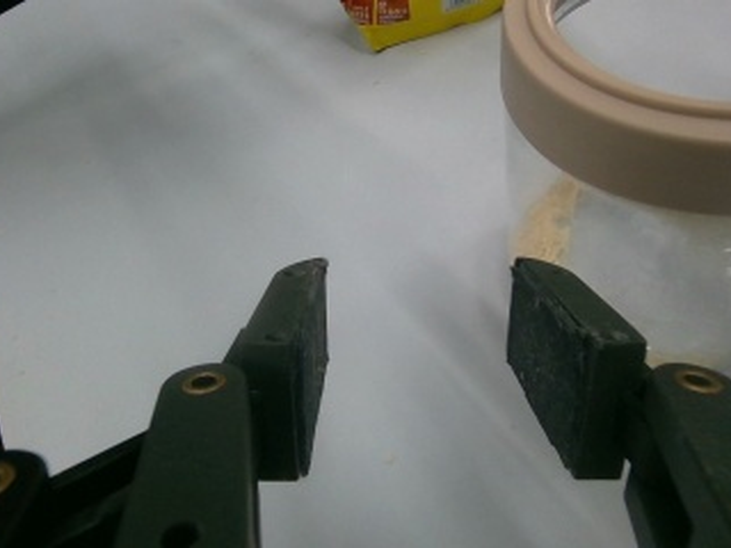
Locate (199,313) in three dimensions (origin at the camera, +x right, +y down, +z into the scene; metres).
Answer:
(-0.064, 0.015, 0.194)

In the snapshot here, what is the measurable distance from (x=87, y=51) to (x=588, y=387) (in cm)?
38.1

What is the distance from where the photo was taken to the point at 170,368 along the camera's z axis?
0.183m

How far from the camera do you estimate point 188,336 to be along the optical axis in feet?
0.621

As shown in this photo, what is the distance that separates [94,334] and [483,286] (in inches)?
6.07

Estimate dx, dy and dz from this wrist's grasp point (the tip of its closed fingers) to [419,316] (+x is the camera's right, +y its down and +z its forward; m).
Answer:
(0.006, 0.008, 0.056)

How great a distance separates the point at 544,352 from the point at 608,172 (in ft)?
0.105

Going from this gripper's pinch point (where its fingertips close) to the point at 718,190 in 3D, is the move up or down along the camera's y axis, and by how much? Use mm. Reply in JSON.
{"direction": "up", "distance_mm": 19}

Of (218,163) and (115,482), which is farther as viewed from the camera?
(218,163)

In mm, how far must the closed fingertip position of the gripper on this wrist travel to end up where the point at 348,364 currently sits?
61

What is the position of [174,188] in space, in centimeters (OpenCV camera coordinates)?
(-9.1, -4.1, 23.9)

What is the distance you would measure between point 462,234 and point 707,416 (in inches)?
4.99

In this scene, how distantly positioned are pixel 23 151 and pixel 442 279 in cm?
26.3

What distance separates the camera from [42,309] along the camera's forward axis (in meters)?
0.218

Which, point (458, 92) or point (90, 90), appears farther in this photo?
point (90, 90)

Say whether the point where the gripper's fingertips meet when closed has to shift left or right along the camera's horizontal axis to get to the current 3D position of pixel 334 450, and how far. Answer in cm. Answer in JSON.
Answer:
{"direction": "left", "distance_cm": 2.2}

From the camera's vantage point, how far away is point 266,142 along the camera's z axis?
24.0cm

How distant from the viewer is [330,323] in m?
0.176

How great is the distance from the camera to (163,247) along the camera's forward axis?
0.219 meters

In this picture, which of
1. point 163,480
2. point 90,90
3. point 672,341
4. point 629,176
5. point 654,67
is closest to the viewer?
point 163,480

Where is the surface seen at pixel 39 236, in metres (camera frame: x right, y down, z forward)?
(-0.159, -0.018, 0.246)

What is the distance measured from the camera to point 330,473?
0.485 ft

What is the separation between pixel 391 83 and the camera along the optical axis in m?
0.240

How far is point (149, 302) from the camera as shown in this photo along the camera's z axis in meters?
0.204

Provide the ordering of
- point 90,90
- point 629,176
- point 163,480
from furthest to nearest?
point 90,90 → point 629,176 → point 163,480

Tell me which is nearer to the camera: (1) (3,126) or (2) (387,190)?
(2) (387,190)

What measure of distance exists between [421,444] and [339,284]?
66 mm
